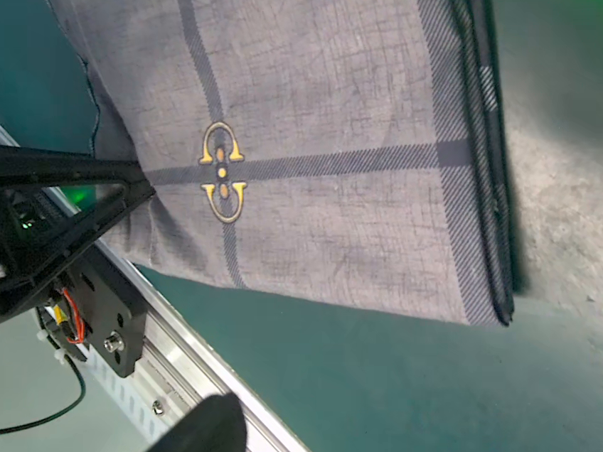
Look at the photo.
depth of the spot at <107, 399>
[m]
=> roughly 0.434 m
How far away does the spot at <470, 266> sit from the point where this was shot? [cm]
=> roughly 15.6 cm
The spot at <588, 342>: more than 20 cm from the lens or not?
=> nope
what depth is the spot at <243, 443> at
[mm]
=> roughly 110 mm
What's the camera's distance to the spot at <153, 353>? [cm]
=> roughly 35.8 cm
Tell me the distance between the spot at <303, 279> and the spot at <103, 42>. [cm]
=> roughly 13.7 cm
